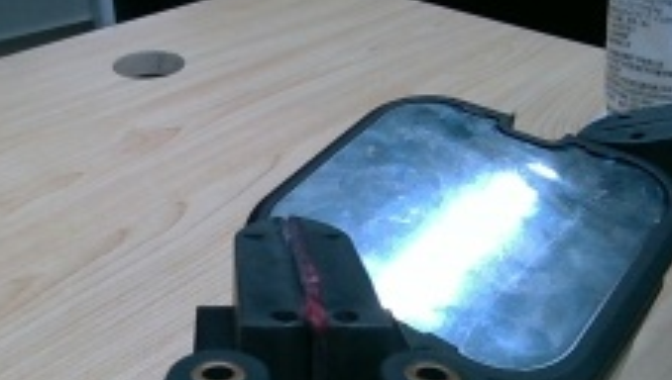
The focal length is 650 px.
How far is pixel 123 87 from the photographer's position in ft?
1.316

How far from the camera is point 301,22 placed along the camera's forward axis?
1.701 ft

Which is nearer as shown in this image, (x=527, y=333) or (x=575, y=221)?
(x=527, y=333)

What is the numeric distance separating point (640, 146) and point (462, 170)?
4.3 centimetres

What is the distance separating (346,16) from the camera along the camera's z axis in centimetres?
53.6

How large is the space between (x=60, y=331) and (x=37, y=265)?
0.042 meters

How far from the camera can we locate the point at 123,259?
0.260m

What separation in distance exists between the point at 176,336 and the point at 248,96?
8.12 inches

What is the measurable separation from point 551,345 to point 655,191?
62 mm

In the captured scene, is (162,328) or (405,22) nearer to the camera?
(162,328)

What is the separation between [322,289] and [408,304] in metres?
0.026

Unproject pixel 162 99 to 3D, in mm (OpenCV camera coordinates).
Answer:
(-108, -56, 391)

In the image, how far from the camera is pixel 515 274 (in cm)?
11.0

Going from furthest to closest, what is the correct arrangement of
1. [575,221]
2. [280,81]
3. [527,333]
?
1. [280,81]
2. [575,221]
3. [527,333]

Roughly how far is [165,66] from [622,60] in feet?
0.902

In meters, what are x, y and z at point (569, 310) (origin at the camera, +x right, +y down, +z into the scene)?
(0.035, 0.019, 0.104)

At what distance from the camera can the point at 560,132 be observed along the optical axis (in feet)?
1.268

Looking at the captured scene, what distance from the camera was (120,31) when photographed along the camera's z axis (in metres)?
0.485

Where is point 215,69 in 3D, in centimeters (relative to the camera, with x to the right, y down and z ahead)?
(-8.2, -8.1, 43.3)

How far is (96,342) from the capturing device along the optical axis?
220 millimetres

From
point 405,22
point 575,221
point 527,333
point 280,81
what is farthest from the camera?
point 405,22

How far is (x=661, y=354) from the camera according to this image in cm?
24.5

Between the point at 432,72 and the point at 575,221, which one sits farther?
the point at 432,72
